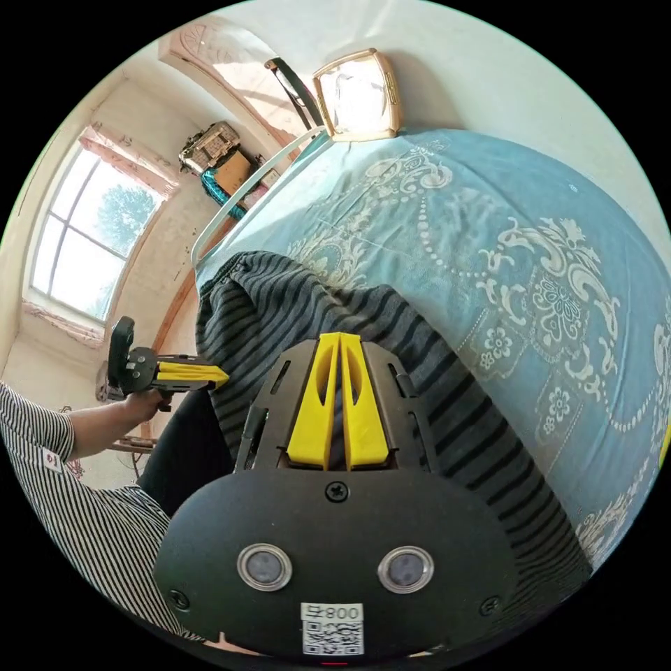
Give an estimate of the distance between the spot at pixel (x=402, y=190) and the spot at pixel (x=442, y=182). Answer in mm. Answer in JSON.
Answer:
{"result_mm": 75}
Give an estimate of the distance between the spot at pixel (x=403, y=196) and the spot at pixel (x=395, y=330). Answer in mm. Answer in JSON.
Answer:
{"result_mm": 262}
Give an estimate of the distance between the spot at pixel (x=477, y=393) and the spot at pixel (x=386, y=408). Answer in mm. Answer in JSON.
Answer:
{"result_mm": 110}
Is the gap between the camera and the spot at pixel (x=442, y=182) smaller than 100 millimetres? Answer in JSON.
Answer:
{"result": false}
